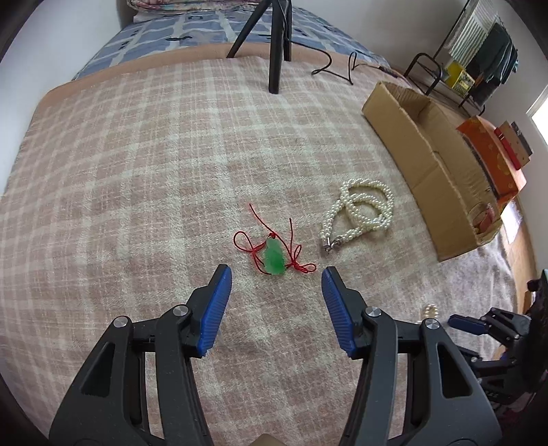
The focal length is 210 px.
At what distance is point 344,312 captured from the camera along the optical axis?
7.9 centimetres

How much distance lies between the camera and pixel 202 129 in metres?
0.209

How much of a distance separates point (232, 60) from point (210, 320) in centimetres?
38.2

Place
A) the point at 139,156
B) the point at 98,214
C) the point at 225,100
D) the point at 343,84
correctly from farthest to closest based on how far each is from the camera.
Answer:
the point at 343,84 → the point at 225,100 → the point at 139,156 → the point at 98,214

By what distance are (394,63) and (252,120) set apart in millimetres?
2228

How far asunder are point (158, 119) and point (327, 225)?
22.2cm

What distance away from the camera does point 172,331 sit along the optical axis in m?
0.062

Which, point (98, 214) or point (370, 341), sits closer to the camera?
point (370, 341)

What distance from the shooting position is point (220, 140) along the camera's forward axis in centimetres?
20.7

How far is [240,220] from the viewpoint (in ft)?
0.572

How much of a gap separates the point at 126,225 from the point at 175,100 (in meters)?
0.175

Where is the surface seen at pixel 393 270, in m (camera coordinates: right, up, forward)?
(0.118, -0.054, 0.182)

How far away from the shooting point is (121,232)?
14.7 cm

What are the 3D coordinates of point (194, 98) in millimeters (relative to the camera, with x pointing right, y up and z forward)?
(-104, 152, 230)

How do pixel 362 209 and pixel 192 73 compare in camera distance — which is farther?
pixel 192 73

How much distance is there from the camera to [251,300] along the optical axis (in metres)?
0.150

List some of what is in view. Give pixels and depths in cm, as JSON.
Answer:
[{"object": "box", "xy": [408, 137], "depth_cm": 21.0}, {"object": "tripod", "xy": [276, 45], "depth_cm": 22.7}]

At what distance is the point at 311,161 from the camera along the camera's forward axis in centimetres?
21.6
